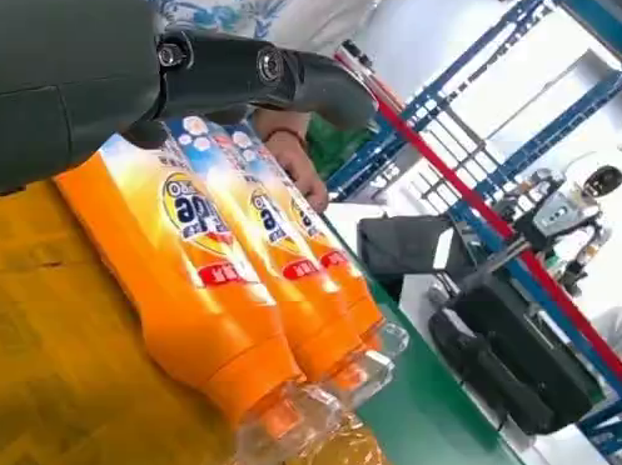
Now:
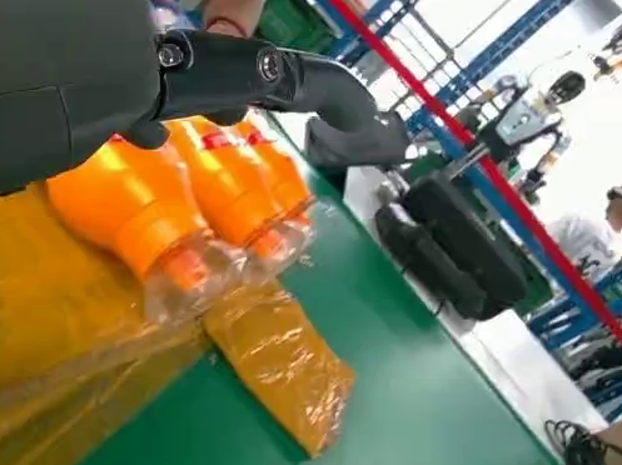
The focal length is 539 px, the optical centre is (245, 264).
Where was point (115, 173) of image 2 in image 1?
[212, 316]
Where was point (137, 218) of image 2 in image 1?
[232, 364]
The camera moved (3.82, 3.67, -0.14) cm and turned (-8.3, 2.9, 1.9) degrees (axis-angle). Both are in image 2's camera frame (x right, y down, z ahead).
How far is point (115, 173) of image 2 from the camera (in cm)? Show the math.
In image 1: (212, 316)
Lens distortion: small
Without the rotation = (212, 316) rotated by (8.3, -2.9, -1.9) degrees = (185, 239)
Parallax in x = 185 - 115 = 70 px
Pixels from centre = 185 - 245 = -60 px
Depth = (focal length * move right - pixels from centre * move ahead) / parallax = (539 * 3.82 - (-60) * (-0.14)) / 70 = (2058.98 - 8.4) / 70 = 2050.58 / 70 = 29.3 cm
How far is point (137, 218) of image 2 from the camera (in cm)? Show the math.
In image 1: (232, 364)
Lens distortion: small
Without the rotation = (232, 364) rotated by (8.3, -2.9, -1.9) degrees = (207, 286)
Parallax in x = 207 - 137 = 70 px
Pixels from centre = 207 - 245 = -38 px
Depth = (focal length * move right - pixels from centre * move ahead) / parallax = (539 * 3.82 - (-38) * (-0.14)) / 70 = (2058.98 - 5.32) / 70 = 2053.66 / 70 = 29.3 cm
